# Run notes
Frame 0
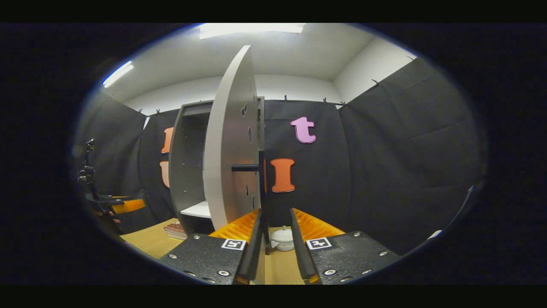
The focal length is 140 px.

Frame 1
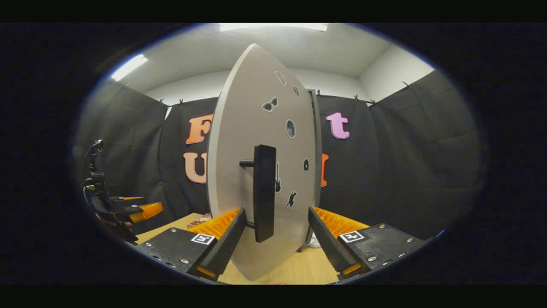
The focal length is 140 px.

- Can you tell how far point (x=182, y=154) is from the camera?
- 0.946 metres
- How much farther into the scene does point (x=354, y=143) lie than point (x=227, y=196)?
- 0.866 metres
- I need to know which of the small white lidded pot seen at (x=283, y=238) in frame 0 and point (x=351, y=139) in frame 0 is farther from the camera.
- point (x=351, y=139) in frame 0
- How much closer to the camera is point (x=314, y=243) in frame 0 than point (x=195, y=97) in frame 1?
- 1.423 metres
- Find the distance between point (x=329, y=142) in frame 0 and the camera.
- 1.109 metres
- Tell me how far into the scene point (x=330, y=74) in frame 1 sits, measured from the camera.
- 1.790 metres
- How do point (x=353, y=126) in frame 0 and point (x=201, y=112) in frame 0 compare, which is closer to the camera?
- point (x=201, y=112) in frame 0
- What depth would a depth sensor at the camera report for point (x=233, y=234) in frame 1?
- 0.097 metres
